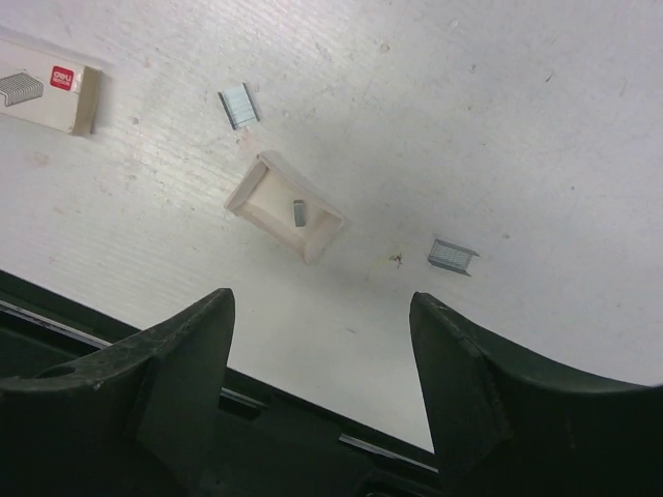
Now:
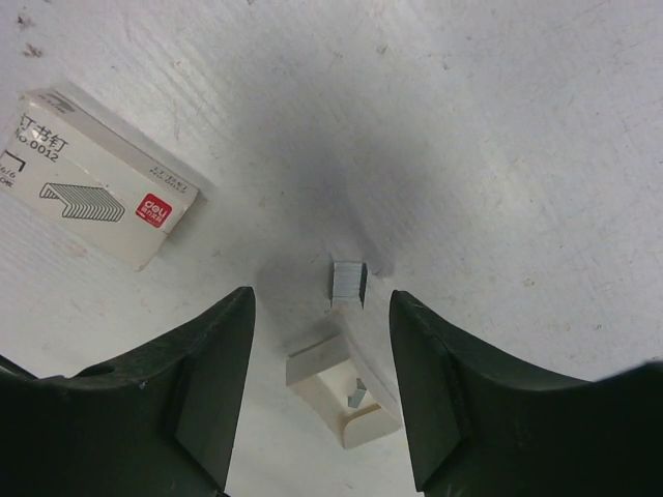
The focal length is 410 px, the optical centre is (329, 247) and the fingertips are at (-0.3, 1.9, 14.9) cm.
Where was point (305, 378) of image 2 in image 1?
[243, 206]
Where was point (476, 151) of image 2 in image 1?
out of view
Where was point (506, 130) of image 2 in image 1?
out of view
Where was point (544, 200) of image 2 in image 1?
out of view
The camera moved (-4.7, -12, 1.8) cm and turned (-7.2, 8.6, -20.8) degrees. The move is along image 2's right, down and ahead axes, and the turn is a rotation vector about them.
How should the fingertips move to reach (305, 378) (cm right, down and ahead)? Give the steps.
Same point in image 1: (243, 206)
Lens distortion: small
Corrected for the turn = (243, 206) rotated by (7.2, -8.6, 20.8) degrees = (206, 110)
Parallax in y = 110 - 378 = -268 px
Pixels from centre = 110 - 247 = -137 px
Depth = (focal length * move down - pixels from centre * move ahead) / parallax = (410 * (-12) - (-137) * 1.8) / (-268) = (-4920 - (-246.6)) / (-268) = -4673.4 / (-268) = 17.4 cm
Right of the camera = (x - centre x) * depth / focal length = (305 - 329) * 17.4 / 410 = -1.0 cm
Down from the camera = (y - centre y) * depth / focal length = (378 - 247) * 17.4 / 410 = 5.6 cm
Offset = (right, down, depth) - fingertips = (-1.0, 5.6, 17.4) - (-0.3, 1.9, 14.9) = (-0.7, 3.7, 2.5) cm
Between the fingers? no
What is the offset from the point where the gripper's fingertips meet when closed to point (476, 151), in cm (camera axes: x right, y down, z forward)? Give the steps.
Same point in image 1: out of view, so can't triangulate
Estimated depth ~ 13.6 cm
Right of the camera = (x - centre x) * depth / focal length = (476 - 329) * 13.6 / 410 = 4.9 cm
Down from the camera = (y - centre y) * depth / focal length = (151 - 247) * 13.6 / 410 = -3.2 cm
Offset = (right, down, depth) - fingertips = (4.9, -3.2, 13.6) - (-0.3, 1.9, 14.9) = (5.2, -5.1, -1.3) cm
Between the fingers? no
